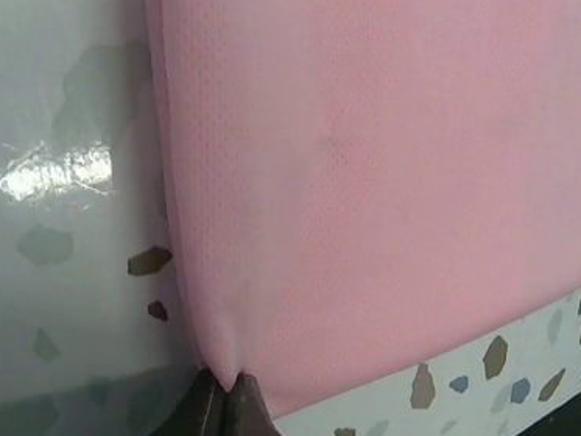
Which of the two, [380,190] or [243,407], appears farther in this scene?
[380,190]

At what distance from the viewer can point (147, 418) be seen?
14.0cm

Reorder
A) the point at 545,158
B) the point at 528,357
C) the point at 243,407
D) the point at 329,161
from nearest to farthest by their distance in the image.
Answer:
the point at 243,407 → the point at 329,161 → the point at 545,158 → the point at 528,357

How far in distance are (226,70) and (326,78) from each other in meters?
0.03

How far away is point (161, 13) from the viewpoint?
0.11m

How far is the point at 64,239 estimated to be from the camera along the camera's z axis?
0.12 m

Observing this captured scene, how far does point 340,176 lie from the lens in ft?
0.48

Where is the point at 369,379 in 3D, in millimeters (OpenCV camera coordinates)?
(23, 47, 172)

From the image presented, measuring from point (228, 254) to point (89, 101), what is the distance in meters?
0.04

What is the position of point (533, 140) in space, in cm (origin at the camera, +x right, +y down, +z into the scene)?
(7.3, -2.3, 19.0)

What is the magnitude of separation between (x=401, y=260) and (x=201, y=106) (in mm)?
74

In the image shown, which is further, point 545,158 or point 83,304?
point 545,158

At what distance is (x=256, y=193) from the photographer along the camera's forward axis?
0.430 feet

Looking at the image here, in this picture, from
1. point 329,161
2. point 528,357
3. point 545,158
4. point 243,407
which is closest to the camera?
point 243,407

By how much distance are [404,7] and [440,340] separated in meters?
0.10

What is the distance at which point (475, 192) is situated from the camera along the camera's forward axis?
179 millimetres

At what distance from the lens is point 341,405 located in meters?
0.18

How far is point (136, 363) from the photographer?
0.13 metres

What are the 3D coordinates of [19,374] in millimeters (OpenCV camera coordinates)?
(-55, 32, 118)

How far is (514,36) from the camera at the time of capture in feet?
0.57

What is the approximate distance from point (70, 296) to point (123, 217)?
20 millimetres
